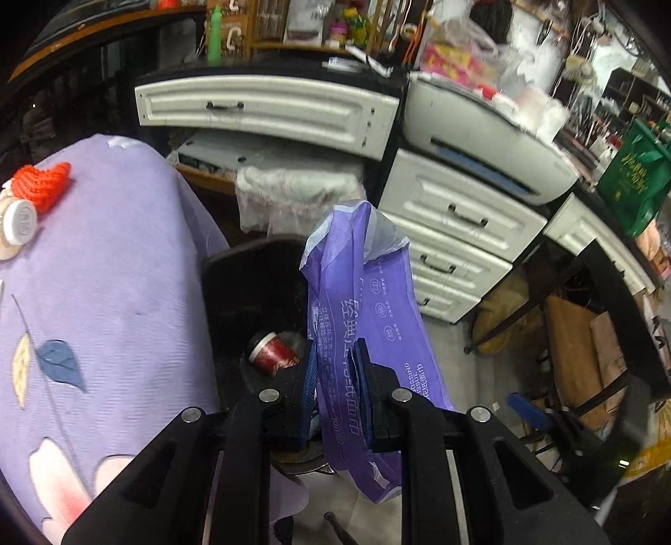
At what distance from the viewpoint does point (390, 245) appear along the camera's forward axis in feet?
0.525

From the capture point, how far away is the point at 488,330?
0.797m

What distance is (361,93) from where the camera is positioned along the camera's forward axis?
1.319ft

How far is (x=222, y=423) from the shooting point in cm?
6.9

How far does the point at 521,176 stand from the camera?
39.9cm

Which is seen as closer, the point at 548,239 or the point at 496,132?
the point at 496,132

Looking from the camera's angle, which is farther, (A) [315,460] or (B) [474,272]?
(B) [474,272]

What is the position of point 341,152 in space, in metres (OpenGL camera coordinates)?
(0.013, 0.355, -0.649)

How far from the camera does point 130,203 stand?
0.465ft

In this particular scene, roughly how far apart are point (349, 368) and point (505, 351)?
112.7 centimetres

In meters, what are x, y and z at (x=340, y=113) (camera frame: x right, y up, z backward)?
(0.008, 0.343, -0.447)

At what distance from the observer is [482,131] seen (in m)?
0.358

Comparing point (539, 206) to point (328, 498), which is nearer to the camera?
point (539, 206)

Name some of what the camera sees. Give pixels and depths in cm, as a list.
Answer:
- bin [252,294]: 43.2 cm

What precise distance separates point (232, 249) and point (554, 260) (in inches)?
42.73

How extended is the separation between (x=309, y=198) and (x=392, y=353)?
0.526 m

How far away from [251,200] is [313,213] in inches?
7.02

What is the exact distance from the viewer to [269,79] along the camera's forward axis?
1.341ft
